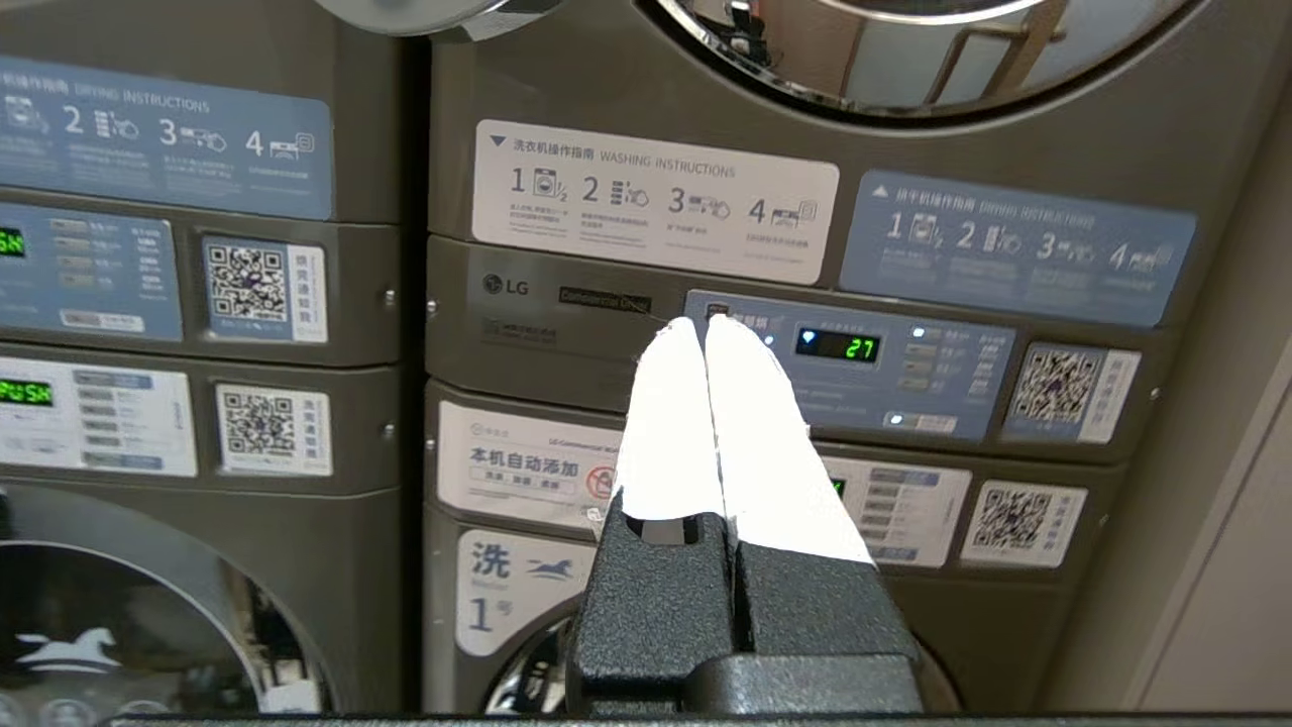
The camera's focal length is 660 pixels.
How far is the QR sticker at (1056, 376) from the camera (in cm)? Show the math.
Real size: about 6.5 cm
Endpoints: (1053, 421), (1059, 350)
Size in the image = sqrt((1059 - 1053)^2 + (421 - 350)^2) = 71 px
Depth = focal length * real size / size in the image = 660 * 6.5 / 71 = 60.4 cm
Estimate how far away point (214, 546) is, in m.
0.637
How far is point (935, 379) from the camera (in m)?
0.555
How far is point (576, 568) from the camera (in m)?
0.623
